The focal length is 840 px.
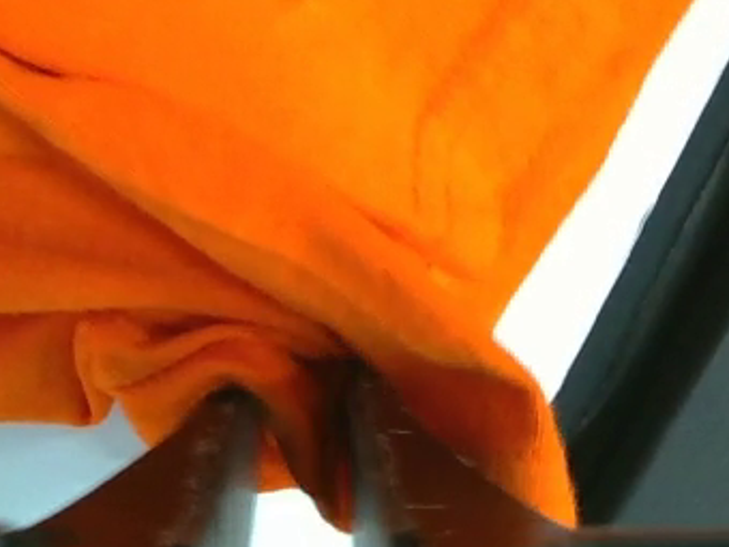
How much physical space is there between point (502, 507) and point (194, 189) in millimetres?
61

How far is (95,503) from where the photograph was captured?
0.280 ft

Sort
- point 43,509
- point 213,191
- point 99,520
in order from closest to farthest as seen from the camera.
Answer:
1. point 99,520
2. point 213,191
3. point 43,509

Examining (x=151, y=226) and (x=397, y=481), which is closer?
(x=397, y=481)

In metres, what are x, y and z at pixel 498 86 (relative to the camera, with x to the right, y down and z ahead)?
(0.021, -0.030, 0.135)

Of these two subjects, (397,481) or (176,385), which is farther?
(176,385)

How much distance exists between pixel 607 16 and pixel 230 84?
62 millimetres

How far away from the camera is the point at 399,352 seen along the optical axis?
132mm

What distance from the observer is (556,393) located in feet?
0.643

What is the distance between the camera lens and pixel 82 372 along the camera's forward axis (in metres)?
0.131

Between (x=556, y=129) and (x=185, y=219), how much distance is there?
0.208ft

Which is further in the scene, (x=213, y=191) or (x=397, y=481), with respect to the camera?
(x=213, y=191)

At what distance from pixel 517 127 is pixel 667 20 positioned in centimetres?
3.1

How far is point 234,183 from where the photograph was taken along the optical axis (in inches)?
4.76

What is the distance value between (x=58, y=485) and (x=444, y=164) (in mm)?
91

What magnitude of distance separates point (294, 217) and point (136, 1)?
3.7cm

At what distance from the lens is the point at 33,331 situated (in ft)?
0.422

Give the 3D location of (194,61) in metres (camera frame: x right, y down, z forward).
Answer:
(-0.024, -0.030, 0.117)

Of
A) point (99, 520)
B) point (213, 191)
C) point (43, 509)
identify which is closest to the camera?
point (99, 520)

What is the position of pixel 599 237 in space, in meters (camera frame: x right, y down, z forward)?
(0.045, -0.007, 0.169)

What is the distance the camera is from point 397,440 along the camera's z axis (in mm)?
108

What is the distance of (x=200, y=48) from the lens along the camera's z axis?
0.383ft

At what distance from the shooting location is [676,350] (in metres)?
0.200
